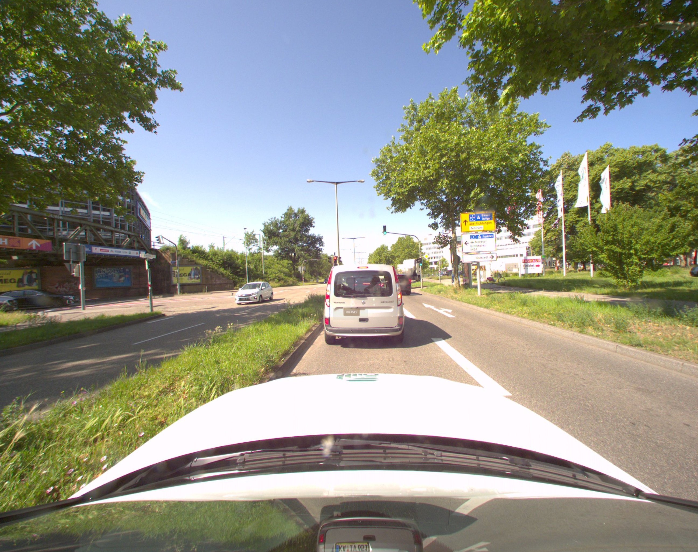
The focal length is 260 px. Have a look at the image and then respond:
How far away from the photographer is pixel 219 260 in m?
44.1

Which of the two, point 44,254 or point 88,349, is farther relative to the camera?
point 44,254

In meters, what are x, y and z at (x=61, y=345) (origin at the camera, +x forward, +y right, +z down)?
(7.71, -8.63, 2.06)

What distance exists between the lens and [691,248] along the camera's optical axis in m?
10.8

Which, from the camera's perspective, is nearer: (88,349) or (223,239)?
(88,349)

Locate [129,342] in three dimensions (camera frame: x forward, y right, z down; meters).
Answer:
(7.31, -6.27, 1.88)

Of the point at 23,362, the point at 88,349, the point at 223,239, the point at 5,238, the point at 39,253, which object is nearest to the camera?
the point at 23,362

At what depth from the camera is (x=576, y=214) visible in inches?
1692

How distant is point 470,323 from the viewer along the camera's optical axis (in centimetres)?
802

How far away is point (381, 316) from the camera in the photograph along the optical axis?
5436 millimetres

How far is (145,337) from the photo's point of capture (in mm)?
7820

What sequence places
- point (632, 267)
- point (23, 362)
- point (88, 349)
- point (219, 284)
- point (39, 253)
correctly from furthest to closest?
1. point (219, 284)
2. point (39, 253)
3. point (632, 267)
4. point (88, 349)
5. point (23, 362)

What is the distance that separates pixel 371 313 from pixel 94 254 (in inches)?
1489

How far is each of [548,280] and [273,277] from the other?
42012mm

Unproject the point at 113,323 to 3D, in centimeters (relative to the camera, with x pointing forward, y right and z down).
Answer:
(1043, -961, 191)

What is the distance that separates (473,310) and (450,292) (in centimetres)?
732

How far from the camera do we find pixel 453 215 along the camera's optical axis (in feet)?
75.9

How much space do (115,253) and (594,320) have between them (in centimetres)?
4325

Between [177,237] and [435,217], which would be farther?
[177,237]

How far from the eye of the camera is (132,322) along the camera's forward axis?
11.1 meters

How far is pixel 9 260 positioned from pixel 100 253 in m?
9.71

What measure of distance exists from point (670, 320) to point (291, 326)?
980 cm

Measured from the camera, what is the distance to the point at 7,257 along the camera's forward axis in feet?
87.0
